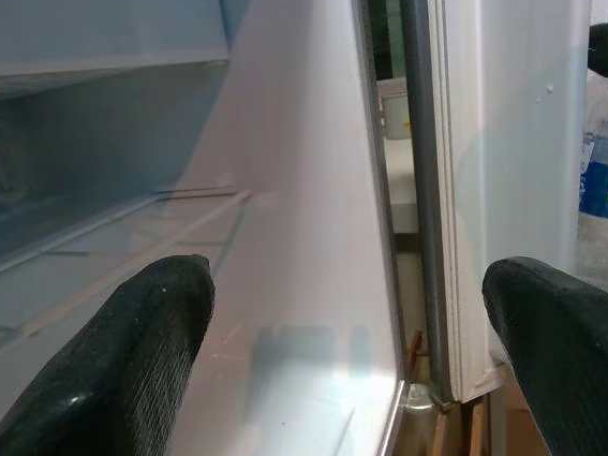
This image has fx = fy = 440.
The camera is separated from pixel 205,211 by 385 mm.
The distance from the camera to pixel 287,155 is 339 mm.
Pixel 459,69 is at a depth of 273 mm.
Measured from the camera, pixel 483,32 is 262 mm away.
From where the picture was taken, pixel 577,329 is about 68 mm away.
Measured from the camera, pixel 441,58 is 274 mm away.
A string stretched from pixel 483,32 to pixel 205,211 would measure 254 mm.
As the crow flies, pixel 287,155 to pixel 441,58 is 130 mm.
